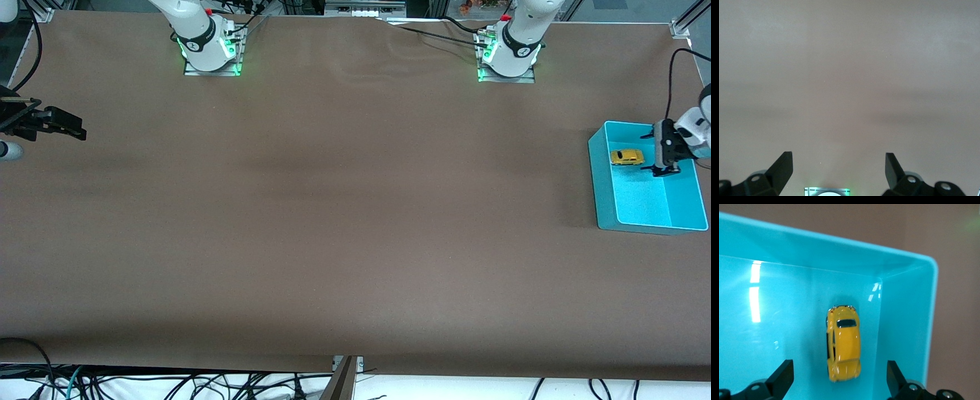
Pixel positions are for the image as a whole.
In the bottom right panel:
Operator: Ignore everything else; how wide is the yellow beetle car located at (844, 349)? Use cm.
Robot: 4.0 centimeters.
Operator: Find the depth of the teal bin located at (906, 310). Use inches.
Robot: 7.5 inches.
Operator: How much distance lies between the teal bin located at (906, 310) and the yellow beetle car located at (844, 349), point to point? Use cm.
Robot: 8.7 centimeters.
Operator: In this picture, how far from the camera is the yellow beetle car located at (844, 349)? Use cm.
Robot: 17.8 centimeters.
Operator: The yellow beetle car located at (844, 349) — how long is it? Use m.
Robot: 0.087 meters.
